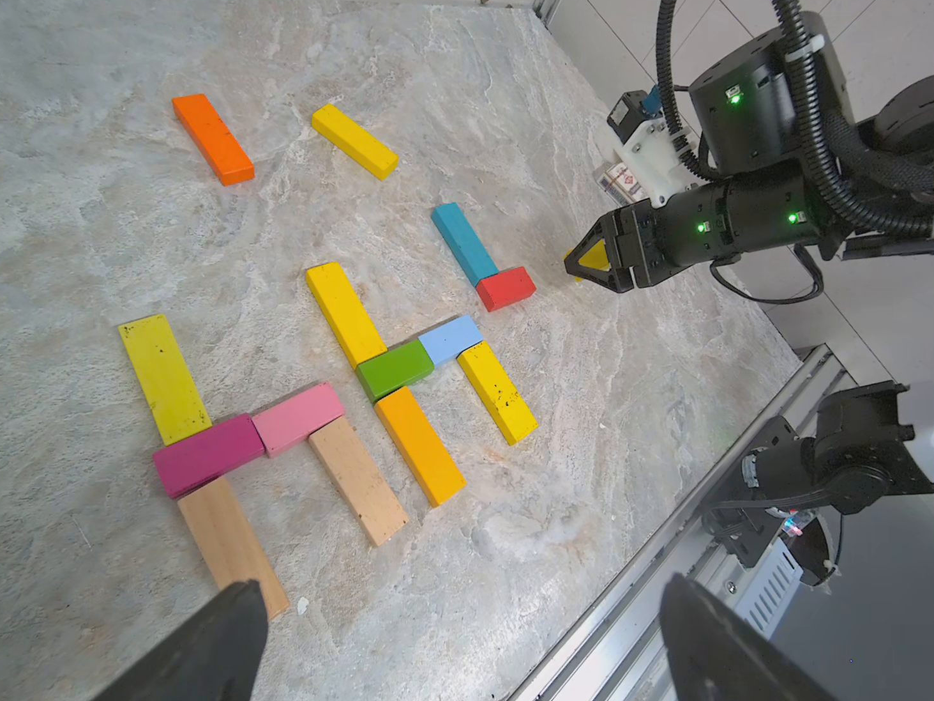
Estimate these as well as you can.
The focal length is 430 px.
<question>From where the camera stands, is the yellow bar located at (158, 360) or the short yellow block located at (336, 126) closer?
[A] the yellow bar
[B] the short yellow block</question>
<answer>[A] the yellow bar</answer>
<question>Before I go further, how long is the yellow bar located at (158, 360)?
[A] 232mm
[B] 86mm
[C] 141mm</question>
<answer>[B] 86mm</answer>
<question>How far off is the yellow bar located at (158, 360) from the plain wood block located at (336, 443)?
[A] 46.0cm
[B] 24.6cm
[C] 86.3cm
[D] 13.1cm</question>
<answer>[D] 13.1cm</answer>
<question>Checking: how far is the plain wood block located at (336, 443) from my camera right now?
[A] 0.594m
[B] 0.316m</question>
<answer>[B] 0.316m</answer>
